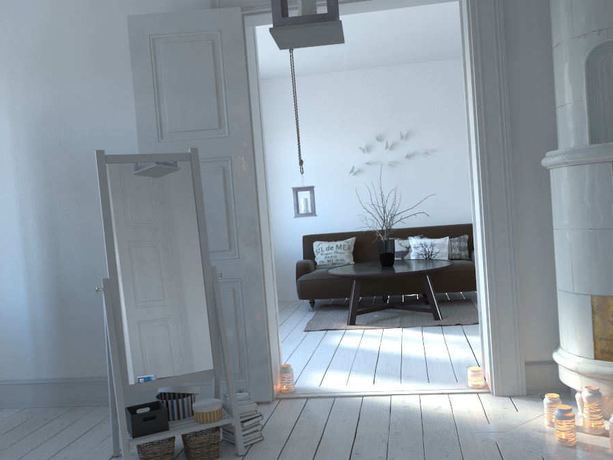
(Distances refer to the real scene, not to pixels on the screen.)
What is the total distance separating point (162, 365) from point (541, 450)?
177 cm

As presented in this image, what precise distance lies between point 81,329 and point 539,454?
2.79 m

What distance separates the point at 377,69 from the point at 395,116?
0.62 metres

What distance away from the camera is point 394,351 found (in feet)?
15.4

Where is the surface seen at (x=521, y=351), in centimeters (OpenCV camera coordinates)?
(121, 68, 342)

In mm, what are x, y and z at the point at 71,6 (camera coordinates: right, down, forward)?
(-1462, -1391, 3824)

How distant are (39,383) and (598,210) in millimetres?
3467

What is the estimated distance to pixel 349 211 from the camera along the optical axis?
24.9 ft

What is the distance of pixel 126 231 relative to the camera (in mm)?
2880

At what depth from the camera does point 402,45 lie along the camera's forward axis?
21.3 ft

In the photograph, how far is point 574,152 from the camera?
9.52 ft

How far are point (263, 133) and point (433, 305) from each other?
2.74 meters

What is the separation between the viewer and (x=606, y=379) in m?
2.87

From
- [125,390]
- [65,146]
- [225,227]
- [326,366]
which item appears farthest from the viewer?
[326,366]

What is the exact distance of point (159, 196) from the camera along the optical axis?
296cm

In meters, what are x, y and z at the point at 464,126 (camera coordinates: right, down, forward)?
(1.90, -1.24, 7.32)

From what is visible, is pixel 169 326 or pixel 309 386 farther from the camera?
pixel 309 386

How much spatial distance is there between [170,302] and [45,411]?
5.13 ft

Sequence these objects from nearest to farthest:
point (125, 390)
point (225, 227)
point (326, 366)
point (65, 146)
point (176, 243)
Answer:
point (125, 390), point (176, 243), point (225, 227), point (65, 146), point (326, 366)

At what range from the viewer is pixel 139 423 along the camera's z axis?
108 inches

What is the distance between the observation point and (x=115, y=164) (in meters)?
2.89

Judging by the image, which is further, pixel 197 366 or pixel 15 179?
pixel 15 179

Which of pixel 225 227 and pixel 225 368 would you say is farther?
pixel 225 227
